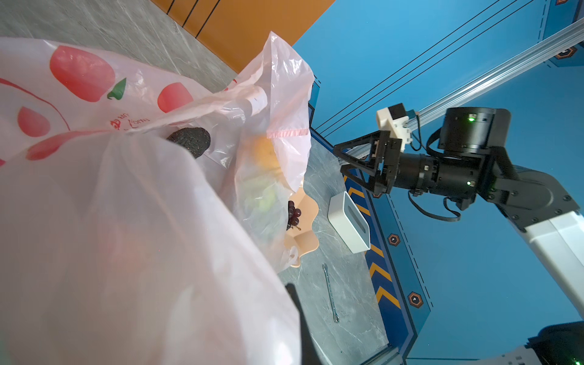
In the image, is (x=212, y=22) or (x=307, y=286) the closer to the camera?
(x=307, y=286)

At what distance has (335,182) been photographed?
869 mm

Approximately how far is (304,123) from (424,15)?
616 millimetres

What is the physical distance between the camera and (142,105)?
0.889 feet

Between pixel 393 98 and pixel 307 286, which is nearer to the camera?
pixel 307 286

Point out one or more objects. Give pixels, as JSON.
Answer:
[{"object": "bag", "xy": [126, 221]}]

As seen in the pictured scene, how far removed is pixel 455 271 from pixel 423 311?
161 millimetres

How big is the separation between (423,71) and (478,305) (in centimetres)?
72.3

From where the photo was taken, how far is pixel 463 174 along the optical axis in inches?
11.60

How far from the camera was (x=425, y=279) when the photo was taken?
0.711 m

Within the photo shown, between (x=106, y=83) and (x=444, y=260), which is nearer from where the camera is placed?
(x=106, y=83)

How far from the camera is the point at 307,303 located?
0.457m

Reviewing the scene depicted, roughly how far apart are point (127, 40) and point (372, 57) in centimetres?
65.1

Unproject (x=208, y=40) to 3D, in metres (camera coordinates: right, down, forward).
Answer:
(-0.209, -0.356, 0.562)

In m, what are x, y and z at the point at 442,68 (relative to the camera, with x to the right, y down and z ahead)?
(0.557, -0.365, 0.720)

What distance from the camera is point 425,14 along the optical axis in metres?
0.581

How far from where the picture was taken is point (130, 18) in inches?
15.63

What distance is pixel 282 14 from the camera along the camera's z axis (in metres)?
0.528
